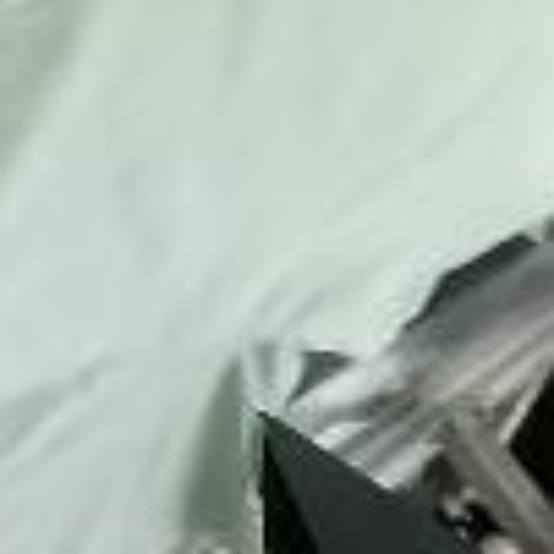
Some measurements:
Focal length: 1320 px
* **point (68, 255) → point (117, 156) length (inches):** 1.1
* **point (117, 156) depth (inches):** 11.8
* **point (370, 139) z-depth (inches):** 16.2
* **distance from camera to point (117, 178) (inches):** 12.1
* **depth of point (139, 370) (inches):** 15.1
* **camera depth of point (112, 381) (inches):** 14.7
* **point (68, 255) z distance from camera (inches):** 12.3
